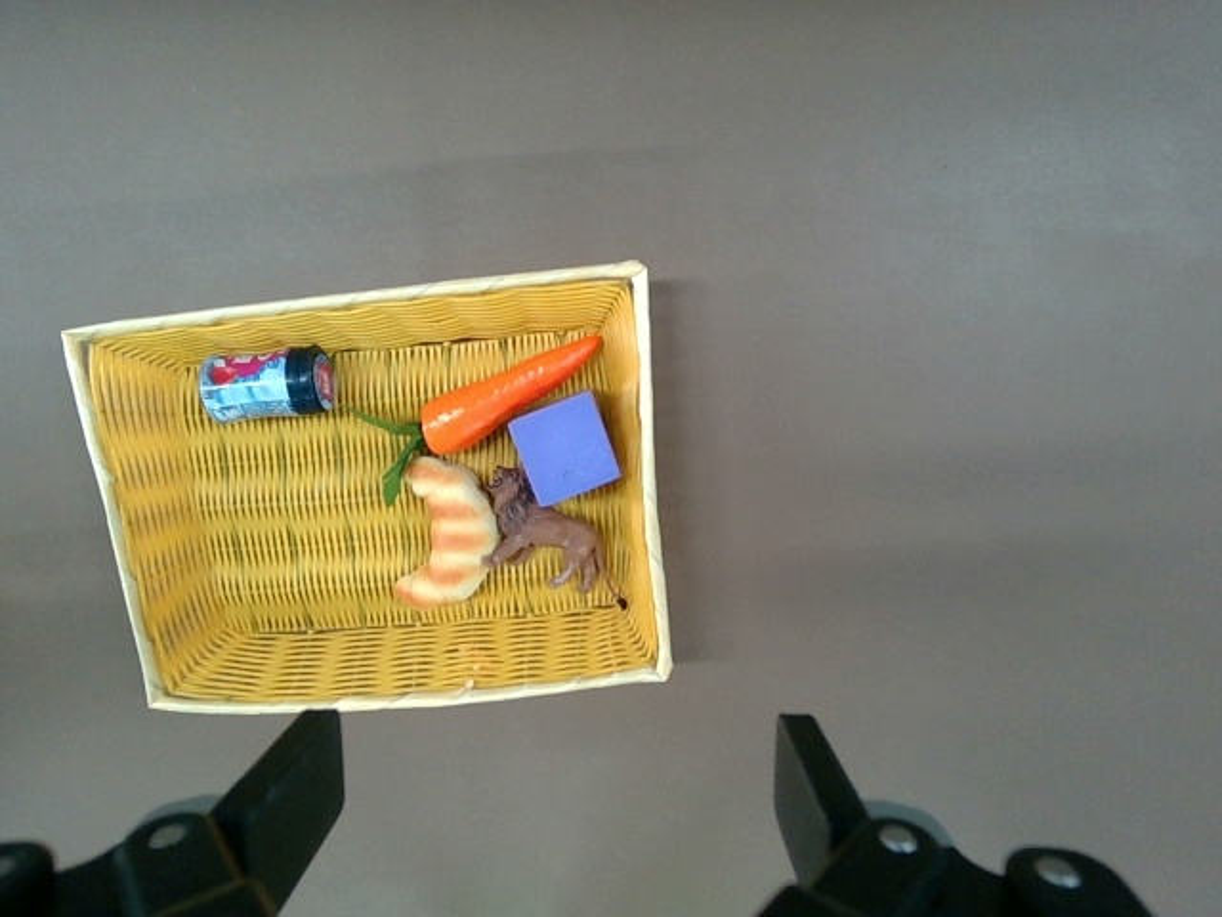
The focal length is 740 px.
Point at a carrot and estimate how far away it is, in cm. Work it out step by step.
Pixel: (468, 411)
Opposite edges: (424, 433), (576, 371)
Apparent span = sqrt((576 - 424)^2 + (433 - 371)^2) = 164 px
Real span ≈ 11.6 cm
Distance = focal length * real span / apparent span = 740 * 11.6 / 164 = 52.3 cm
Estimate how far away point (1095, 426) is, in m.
0.556
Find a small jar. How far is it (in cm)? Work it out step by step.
Pixel: (281, 383)
Opposite edges: (199, 389), (332, 379)
Apparent span = sqrt((332 - 199)^2 + (389 - 379)^2) = 133 px
Real span ≈ 8.8 cm
Distance = focal length * real span / apparent span = 740 * 8.8 / 133 = 49.0 cm
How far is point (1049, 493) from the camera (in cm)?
56.5
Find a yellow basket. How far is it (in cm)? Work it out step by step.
Pixel: (260, 549)
Opposite edges: (111, 533), (653, 470)
Apparent span = sqrt((653 - 111)^2 + (533 - 470)^2) = 546 px
Real span ≈ 38.5 cm
Distance = focal length * real span / apparent span = 740 * 38.5 / 546 = 52.2 cm
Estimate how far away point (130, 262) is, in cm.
54.2
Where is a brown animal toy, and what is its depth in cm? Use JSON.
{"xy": [531, 526], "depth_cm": 53.5}
